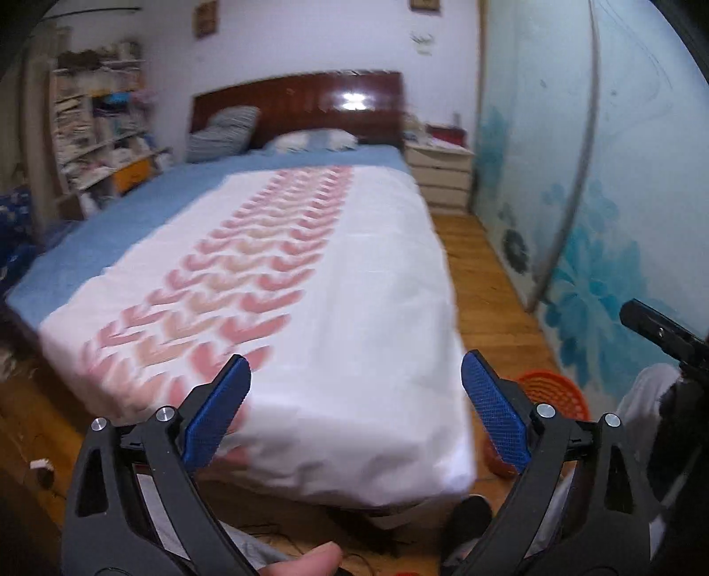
The depth of the surface at (476, 70) is 148.8 cm.
A string stretched from the surface at (413, 230) to the surface at (302, 338) would measure 41.9 cm.
From the lens, the surface at (583, 243) is about 71.8 cm away.
Comparing how far the surface at (449, 241) and the surface at (381, 496) are from the camera, the farther is the surface at (449, 241).
As the crow flies, the surface at (476, 70) to the surface at (583, 243) is 172.4 cm.
The camera is separated from the surface at (413, 230) by 63.3 cm.
